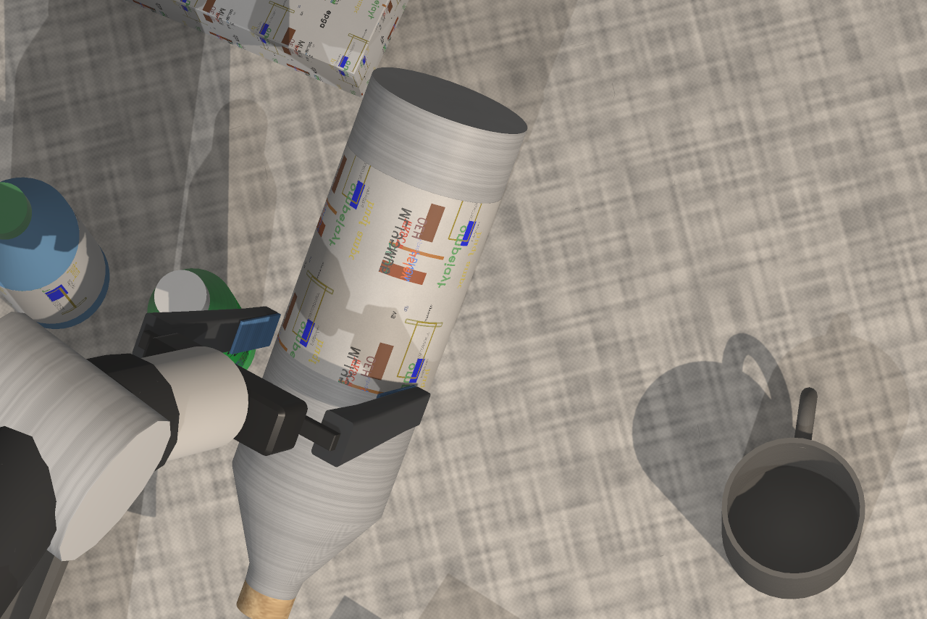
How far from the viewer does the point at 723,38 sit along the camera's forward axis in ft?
6.659

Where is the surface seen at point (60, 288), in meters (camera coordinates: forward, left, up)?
(1.941, 0.235, 0.012)

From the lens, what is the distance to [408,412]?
1.753 meters

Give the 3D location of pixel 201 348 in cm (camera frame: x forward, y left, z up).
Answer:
(166.4, 13.1, -1.9)

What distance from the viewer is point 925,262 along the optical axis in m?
1.988

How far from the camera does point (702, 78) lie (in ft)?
6.643

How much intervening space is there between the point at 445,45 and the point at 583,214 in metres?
0.138

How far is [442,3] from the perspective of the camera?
6.720 ft

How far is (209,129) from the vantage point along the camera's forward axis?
2041 mm

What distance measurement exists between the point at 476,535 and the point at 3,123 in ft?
1.285

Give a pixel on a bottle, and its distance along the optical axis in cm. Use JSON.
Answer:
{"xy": [371, 312], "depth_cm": 175.8}

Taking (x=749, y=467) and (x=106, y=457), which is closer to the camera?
(x=106, y=457)

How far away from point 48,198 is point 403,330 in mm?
260

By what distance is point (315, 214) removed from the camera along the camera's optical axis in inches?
79.67

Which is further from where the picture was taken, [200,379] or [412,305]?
[412,305]

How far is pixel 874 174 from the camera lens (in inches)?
78.86

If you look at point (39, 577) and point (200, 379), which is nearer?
point (200, 379)

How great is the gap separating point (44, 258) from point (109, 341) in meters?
0.128
